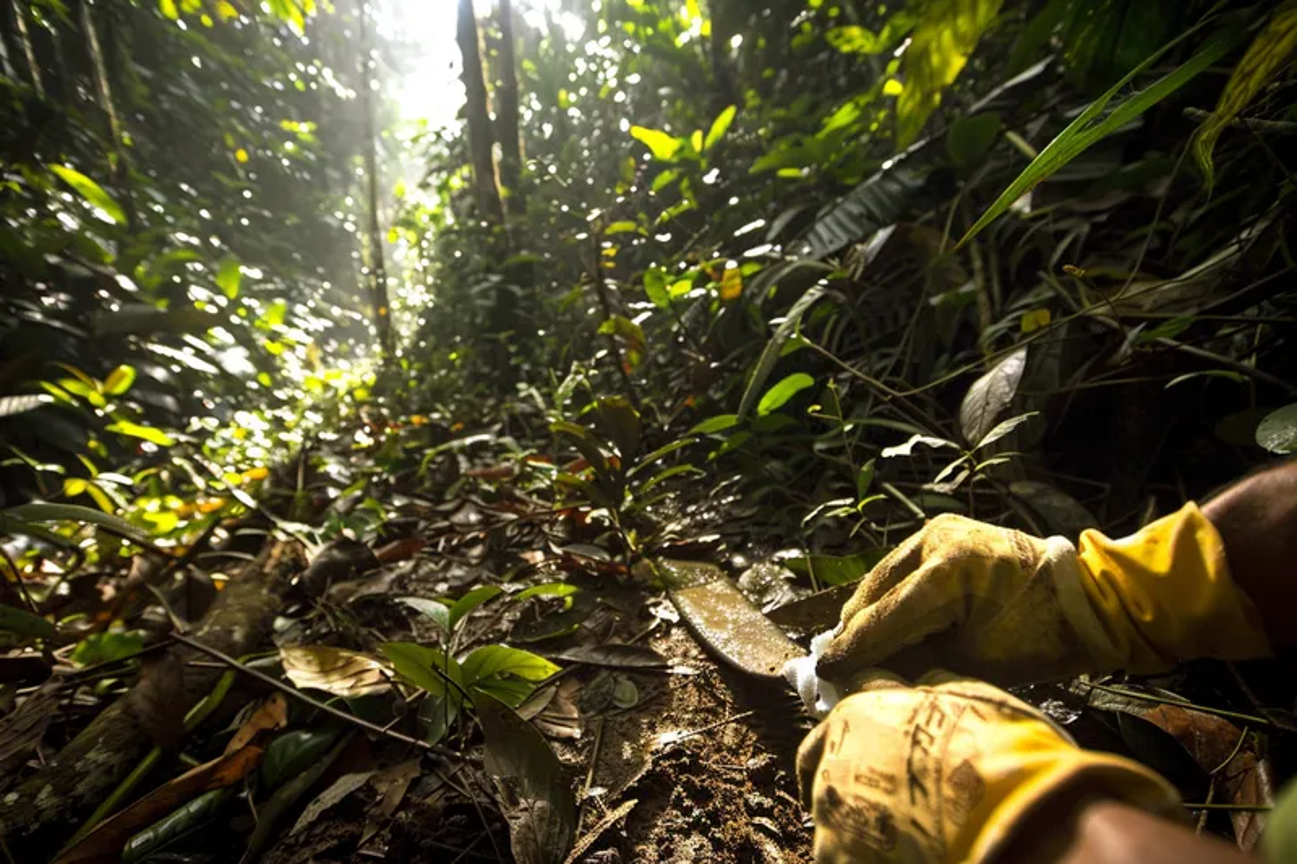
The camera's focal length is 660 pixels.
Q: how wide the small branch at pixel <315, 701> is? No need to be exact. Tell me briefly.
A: About 5 mm, judging by the image.
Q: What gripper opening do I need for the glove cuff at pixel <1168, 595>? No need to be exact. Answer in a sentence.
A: It measures about 102 mm.
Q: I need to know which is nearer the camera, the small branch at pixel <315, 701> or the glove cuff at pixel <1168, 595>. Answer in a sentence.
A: The nearer one is the glove cuff.
